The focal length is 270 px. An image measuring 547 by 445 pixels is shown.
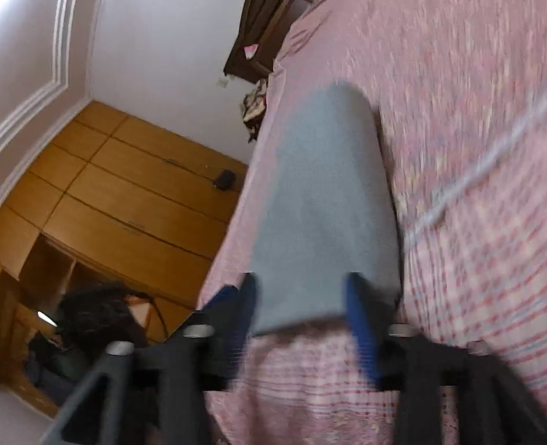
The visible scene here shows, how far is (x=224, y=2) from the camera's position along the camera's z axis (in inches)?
70.63

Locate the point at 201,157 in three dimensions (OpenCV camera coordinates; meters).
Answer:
(-0.773, -0.683, 2.740)

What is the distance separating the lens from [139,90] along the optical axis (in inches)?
102.03

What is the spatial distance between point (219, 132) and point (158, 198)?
107.3 centimetres

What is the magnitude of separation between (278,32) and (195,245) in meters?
1.98

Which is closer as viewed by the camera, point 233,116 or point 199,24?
point 199,24

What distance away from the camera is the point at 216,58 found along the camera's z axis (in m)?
2.25

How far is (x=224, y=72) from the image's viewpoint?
233.2cm

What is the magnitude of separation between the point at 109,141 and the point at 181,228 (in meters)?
1.30

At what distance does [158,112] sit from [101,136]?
74.9cm

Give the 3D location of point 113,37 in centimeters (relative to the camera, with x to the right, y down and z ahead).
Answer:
(-187.0, -200.8, 207.2)

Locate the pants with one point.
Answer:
(324, 214)

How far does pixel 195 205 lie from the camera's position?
244.5 cm

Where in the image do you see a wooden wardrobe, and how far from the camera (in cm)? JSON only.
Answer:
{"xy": [126, 201], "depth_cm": 218.1}

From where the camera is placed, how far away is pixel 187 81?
8.094 ft

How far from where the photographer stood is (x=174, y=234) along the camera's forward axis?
2.23 meters

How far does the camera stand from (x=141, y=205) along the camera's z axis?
222.3 cm
